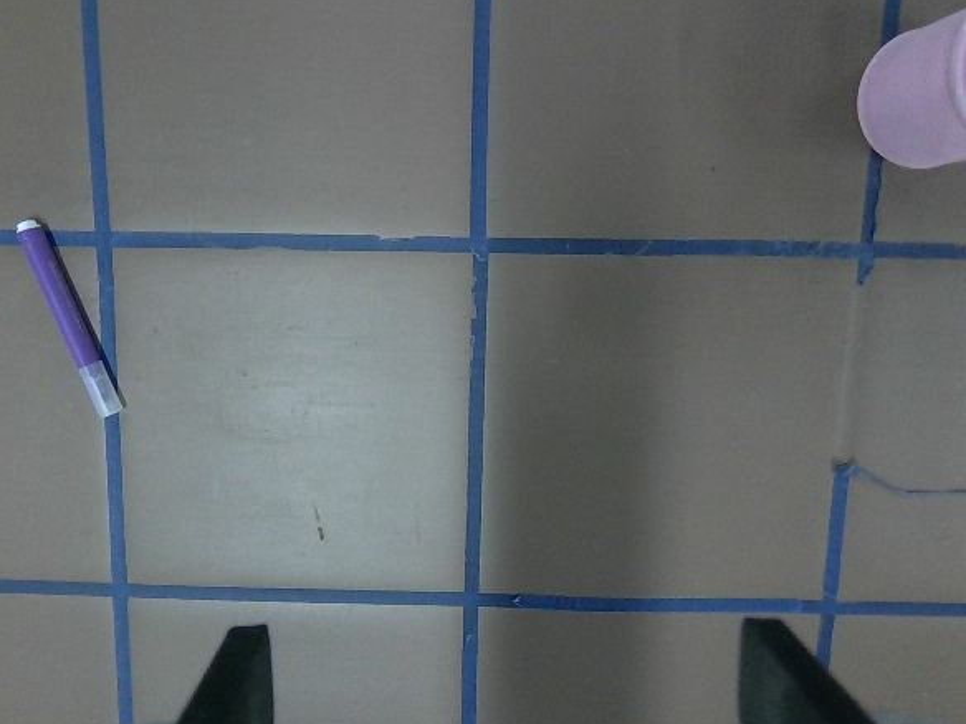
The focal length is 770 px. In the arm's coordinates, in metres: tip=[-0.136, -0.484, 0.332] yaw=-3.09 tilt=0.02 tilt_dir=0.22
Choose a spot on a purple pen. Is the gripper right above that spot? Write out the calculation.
Purple pen: pixel (70, 318)
Going straight down, the gripper lands at: (473, 389)
Gap right in the image ~ -0.260 m
Gap up in the image ~ 0.053 m
Image right, in the arm's axes = (cos(yaw), sin(yaw)) = (cos(-3.09), sin(-3.09)) = (-0.999, -0.052)
Image up, in the arm's axes = (-sin(yaw), cos(yaw)) = (0.052, -0.999)
Move = gap right * image right + gap up * image up = -0.260 * (-0.999, -0.052) + 0.053 * (0.052, -0.999) = (0.262, -0.039) m
Target = tip + move = (-0.136, -0.484) + (0.262, -0.039) = (0.126, -0.523) m
Length of the move = sqrt(0.262**2 + (-0.039)**2) = 0.265 m
Lined up (within 0.02 m)? 0.265 >= 0.02, so no
